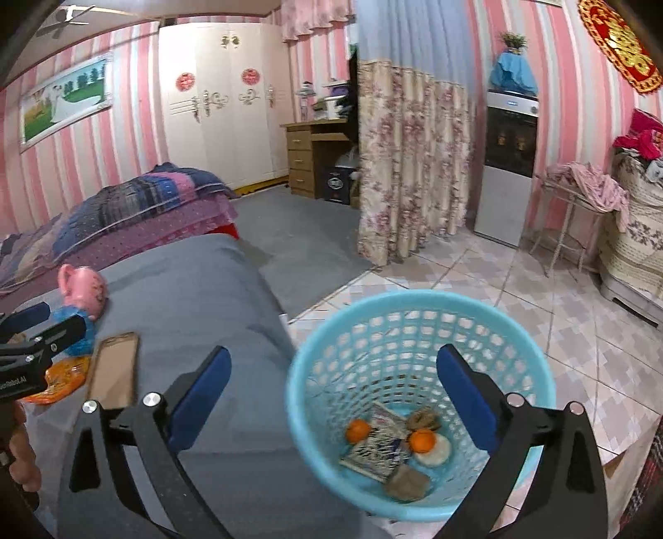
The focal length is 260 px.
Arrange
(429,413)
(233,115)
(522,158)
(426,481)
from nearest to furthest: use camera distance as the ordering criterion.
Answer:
1. (426,481)
2. (429,413)
3. (522,158)
4. (233,115)

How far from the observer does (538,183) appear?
1278mm

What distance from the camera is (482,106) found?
132.5 cm

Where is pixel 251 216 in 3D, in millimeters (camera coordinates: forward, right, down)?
(2051, -685, -470)

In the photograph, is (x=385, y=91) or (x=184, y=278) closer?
(x=184, y=278)

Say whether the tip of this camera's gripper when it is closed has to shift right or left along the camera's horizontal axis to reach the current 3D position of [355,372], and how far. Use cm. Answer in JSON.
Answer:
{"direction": "right", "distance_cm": 2.8}

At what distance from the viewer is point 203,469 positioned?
13.1 centimetres

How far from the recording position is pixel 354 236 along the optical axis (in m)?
1.587

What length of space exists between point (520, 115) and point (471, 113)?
340 millimetres

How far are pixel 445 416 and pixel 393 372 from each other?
127 mm

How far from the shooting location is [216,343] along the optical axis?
0.243m

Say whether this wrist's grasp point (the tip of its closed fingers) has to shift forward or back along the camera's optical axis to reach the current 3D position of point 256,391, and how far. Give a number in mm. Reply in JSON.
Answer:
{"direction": "forward", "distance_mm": 70}

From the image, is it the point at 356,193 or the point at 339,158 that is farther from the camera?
the point at 339,158

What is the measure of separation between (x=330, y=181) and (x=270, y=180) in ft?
3.463

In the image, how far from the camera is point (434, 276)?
1186 millimetres

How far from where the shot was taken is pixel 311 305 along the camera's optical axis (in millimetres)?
1059

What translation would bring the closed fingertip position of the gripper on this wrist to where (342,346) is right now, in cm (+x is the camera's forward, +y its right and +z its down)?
(14.5, 1.0, 4.6)

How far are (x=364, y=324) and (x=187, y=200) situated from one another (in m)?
1.156

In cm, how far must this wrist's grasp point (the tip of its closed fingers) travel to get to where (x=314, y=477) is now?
10.8

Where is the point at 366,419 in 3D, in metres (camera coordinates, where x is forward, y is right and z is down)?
(0.348, 0.053, 0.228)

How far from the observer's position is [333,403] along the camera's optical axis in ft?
0.923

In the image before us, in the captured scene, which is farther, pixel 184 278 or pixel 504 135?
pixel 504 135

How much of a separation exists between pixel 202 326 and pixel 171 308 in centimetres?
6.9

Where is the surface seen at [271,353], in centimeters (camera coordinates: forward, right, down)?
(24.9, -6.3, 8.4)

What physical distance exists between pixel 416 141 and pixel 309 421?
1.127 meters

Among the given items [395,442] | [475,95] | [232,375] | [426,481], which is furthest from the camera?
[475,95]

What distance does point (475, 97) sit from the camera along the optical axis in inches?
52.40
